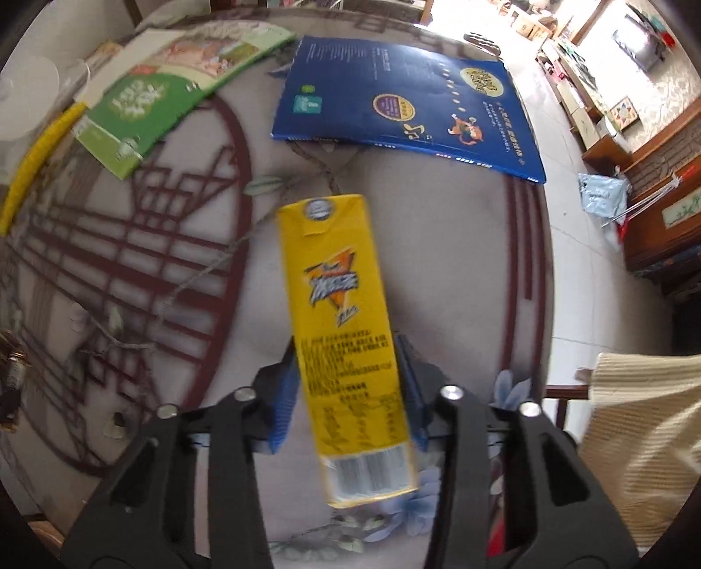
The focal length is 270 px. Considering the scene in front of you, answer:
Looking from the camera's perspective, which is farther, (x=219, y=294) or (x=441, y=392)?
(x=219, y=294)

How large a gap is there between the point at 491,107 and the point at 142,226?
0.340m

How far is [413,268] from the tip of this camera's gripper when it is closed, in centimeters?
6.9

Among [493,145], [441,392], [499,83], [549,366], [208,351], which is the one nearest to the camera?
[441,392]

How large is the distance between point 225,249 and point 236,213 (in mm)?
26

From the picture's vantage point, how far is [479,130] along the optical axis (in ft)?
0.657

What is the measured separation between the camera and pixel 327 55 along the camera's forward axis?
0.207 m

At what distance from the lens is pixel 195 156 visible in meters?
0.174

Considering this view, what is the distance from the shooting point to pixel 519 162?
0.199m

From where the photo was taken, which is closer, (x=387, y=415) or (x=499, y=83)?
(x=387, y=415)

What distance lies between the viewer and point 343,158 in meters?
0.184

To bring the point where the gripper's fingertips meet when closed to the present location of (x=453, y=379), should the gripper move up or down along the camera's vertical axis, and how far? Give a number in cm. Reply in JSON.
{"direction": "down", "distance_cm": 3.0}

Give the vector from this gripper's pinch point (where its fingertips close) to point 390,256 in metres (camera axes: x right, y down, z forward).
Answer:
(0.025, -0.048, 0.040)

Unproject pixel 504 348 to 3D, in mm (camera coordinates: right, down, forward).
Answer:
(110, 52, 162)

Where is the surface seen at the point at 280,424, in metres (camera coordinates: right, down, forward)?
(-0.022, 0.048, 0.075)

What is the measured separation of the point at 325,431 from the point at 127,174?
0.242 m

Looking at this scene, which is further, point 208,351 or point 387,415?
point 208,351

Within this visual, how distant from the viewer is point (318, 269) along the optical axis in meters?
0.103

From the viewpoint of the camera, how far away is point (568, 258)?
3.550 feet

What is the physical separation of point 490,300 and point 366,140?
14.7 centimetres

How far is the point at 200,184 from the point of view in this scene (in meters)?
0.168

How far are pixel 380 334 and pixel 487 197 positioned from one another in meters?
0.162

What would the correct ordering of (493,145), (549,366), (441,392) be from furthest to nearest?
(493,145) > (549,366) > (441,392)

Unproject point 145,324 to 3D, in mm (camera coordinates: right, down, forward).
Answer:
(-135, 33, 140)

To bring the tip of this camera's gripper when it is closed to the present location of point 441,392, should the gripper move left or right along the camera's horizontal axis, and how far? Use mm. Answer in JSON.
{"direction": "right", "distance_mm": 28}

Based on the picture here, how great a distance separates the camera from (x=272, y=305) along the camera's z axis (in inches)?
6.06

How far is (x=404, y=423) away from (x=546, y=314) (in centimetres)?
16.4
